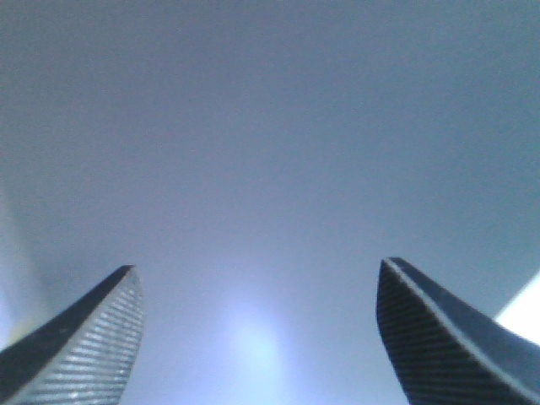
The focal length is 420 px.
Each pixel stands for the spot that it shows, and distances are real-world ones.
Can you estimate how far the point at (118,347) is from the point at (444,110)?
27.4 cm.
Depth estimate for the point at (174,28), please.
26.7 cm.
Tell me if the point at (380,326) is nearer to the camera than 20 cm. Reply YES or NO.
YES.
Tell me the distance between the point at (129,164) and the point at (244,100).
10.5 cm.
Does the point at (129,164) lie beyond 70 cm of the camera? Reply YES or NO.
NO.
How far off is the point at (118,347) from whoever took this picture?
10.1 cm.
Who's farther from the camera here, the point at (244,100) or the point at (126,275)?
The point at (244,100).
